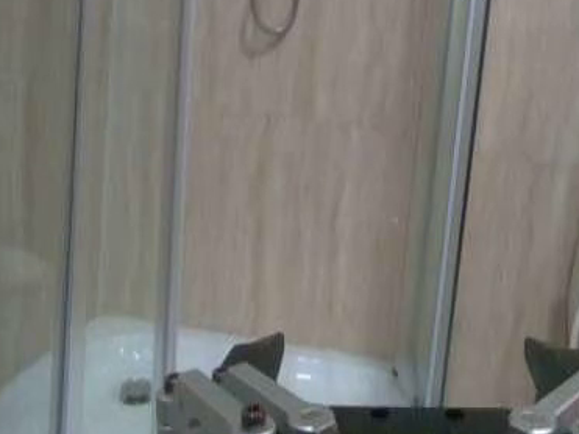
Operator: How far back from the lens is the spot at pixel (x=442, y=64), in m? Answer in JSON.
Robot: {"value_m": 1.03}
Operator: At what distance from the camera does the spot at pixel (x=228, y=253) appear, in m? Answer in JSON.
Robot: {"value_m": 1.35}
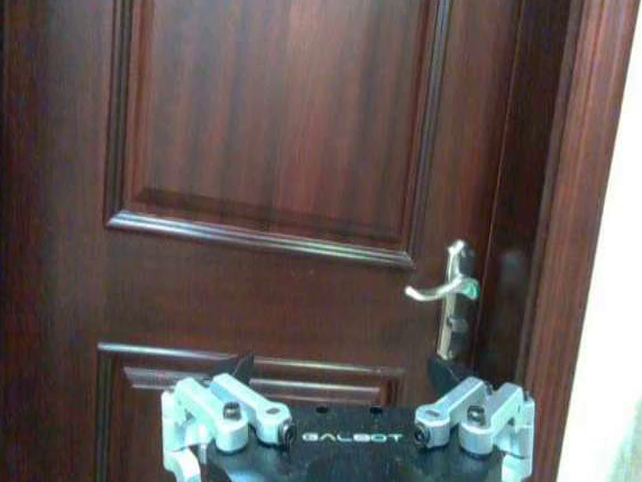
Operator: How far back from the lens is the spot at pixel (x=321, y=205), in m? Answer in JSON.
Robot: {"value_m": 0.54}
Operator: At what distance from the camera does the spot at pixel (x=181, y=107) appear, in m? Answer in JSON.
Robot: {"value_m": 0.49}
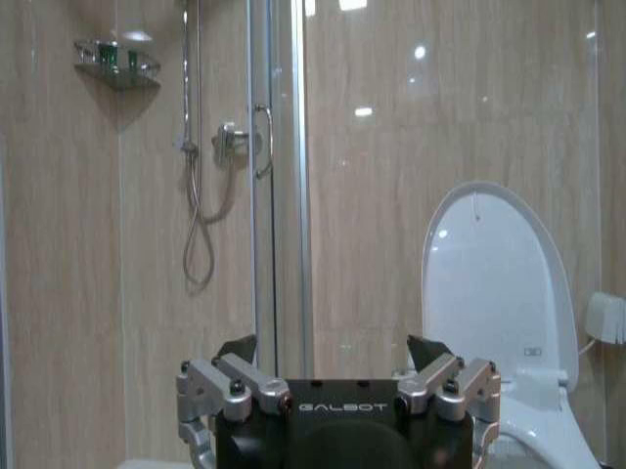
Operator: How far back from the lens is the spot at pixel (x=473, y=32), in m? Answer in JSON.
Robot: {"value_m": 1.22}
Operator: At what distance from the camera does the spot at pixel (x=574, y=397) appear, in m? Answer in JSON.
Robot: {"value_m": 1.16}
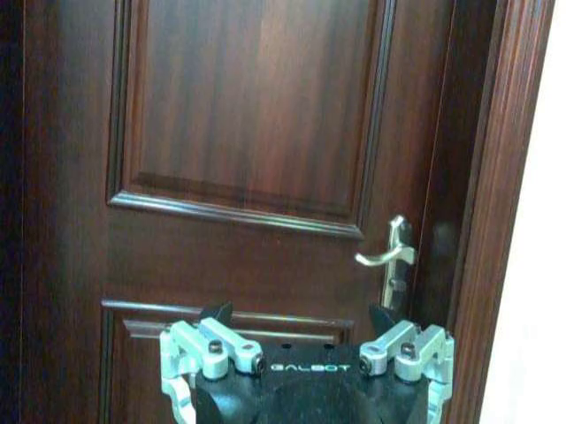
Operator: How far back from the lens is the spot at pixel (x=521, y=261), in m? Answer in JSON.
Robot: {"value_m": 0.50}
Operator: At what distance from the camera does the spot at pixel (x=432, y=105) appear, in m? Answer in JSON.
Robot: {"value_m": 0.54}
